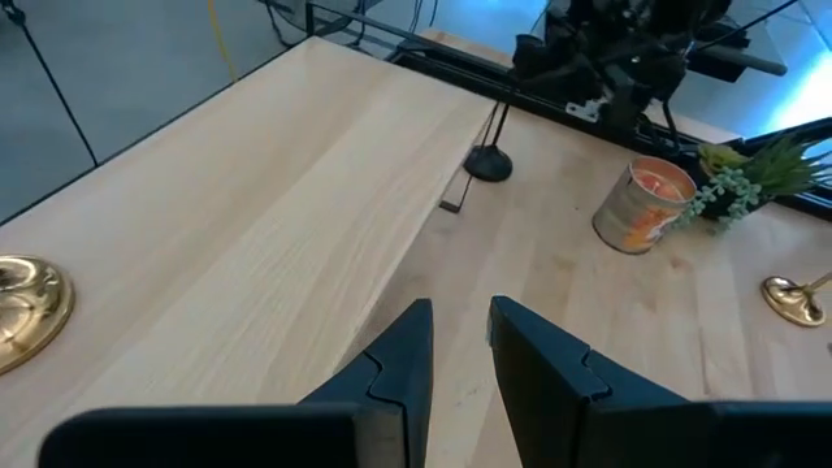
Figure out whether the gold holder near (35,286) lies left or right of the hand. To center on the gold holder near (35,286), the arm must translate left.
Camera-to-gold holder near (35,286) range (centimeters)? Roughly is fine. In camera coordinates, the gold holder near (35,286) has a depth of 20 cm.
